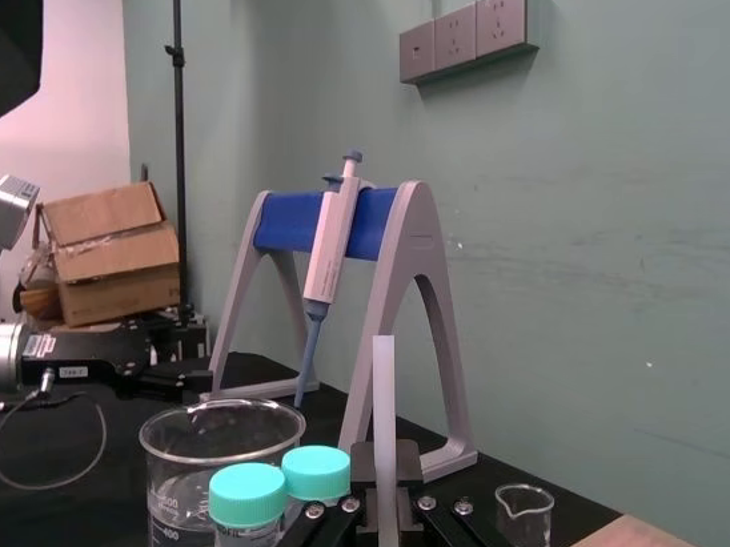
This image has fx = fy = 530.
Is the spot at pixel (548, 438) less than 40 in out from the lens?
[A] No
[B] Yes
[B]
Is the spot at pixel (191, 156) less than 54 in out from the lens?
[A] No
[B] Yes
[A]
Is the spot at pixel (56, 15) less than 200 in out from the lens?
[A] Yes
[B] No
[A]
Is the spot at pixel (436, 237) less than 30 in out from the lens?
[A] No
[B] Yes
[B]
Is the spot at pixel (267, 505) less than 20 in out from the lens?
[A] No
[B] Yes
[B]
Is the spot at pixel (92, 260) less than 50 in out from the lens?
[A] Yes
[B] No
[B]
